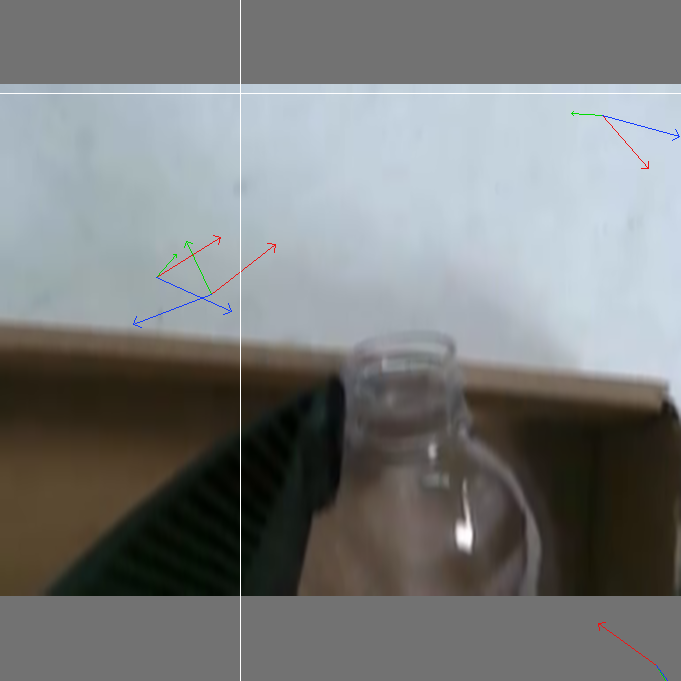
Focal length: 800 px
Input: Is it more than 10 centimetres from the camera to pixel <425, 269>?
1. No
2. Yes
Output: 2.
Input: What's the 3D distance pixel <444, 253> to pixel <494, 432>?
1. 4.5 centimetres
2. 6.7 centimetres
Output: 1.
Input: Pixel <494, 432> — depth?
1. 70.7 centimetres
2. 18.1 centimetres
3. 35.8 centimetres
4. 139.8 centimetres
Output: 2.
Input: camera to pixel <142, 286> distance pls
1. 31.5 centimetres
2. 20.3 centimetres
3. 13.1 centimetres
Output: 2.
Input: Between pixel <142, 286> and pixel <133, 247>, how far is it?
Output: 1.1 centimetres
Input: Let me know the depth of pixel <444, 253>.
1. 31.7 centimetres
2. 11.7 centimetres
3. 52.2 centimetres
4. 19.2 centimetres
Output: 4.
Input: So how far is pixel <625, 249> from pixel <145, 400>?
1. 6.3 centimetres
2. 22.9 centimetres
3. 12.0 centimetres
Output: 3.
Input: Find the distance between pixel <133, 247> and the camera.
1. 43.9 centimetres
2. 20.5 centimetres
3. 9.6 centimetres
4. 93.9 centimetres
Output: 2.
